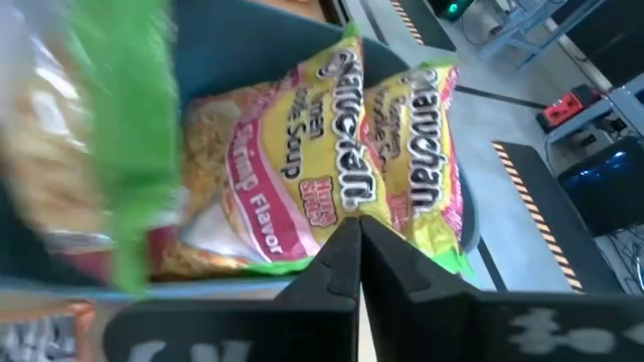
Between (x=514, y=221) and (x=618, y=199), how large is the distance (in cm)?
80.0

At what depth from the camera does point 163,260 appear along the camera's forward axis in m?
0.155

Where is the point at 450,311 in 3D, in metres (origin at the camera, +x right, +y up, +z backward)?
(0.017, -0.017, -0.043)

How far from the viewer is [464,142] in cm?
200.0

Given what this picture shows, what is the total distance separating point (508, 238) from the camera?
1701mm

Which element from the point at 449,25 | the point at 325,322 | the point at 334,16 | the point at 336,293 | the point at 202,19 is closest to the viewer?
the point at 325,322

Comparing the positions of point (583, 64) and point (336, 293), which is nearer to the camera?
point (336, 293)

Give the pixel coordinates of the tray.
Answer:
(387, 62)

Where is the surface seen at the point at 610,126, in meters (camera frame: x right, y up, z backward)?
(2.135, 0.407, -2.382)

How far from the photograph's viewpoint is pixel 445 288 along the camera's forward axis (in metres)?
0.061

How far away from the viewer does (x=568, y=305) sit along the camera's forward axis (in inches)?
1.38

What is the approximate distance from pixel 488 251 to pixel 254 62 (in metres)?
1.681

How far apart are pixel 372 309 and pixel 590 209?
2.697m

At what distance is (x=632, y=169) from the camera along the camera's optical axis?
6.462ft

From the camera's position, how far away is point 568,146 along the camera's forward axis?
260.0 centimetres

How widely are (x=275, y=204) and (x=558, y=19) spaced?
3.909m

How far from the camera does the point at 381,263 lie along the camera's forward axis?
0.074 m

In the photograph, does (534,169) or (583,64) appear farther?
(583,64)
